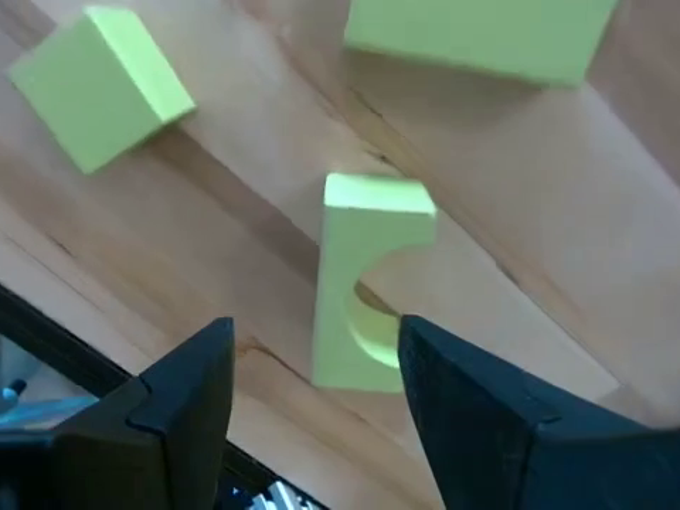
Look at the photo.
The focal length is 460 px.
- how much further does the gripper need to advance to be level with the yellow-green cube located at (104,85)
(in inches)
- Around 1.1 in forward.
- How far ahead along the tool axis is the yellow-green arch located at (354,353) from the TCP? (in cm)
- Looks like 2.7 cm.
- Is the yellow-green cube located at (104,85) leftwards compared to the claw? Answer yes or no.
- Yes
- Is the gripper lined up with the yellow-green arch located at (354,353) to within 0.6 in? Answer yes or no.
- No
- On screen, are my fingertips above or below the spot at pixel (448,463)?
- In the image, the fingertips are above the spot at pixel (448,463).
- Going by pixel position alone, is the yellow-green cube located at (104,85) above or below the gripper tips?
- The yellow-green cube located at (104,85) appears above the gripper tips in the shot.
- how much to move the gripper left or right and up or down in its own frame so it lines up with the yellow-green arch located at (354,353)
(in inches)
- Move the gripper 0.5 in right and 0.9 in down.
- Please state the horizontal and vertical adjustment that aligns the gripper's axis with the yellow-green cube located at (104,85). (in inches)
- Aligning the claw with the yellow-green cube located at (104,85) in the gripper's own frame takes 2.1 in left and 2.2 in up.
